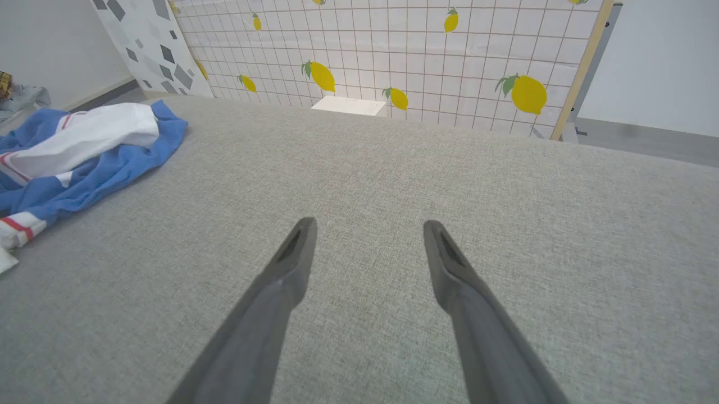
Which object, the garment at (85, 151) or the lemon-print tiled wall at (394, 45), has more distance to the camera? Answer: Farther: the lemon-print tiled wall
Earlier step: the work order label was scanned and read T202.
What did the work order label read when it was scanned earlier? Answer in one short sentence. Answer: The work order label read T202.
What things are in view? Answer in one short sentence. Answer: In view are two gripper fingers, a grey surface, a blue and white cloth with red stripes, and a white grid-patterned panel with yellow lemons.
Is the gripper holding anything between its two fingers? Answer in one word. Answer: No
Depth ordering question: point (182, 60) in front of point (77, 188) relative to the camera? (yes/no) Answer: no
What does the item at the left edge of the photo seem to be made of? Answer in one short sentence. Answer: It seems to be made of soft fabric.
How much farther off is point (394, 69) than point (313, 207)? (Unit: millimetres) Answer: The gap is 566 millimetres.
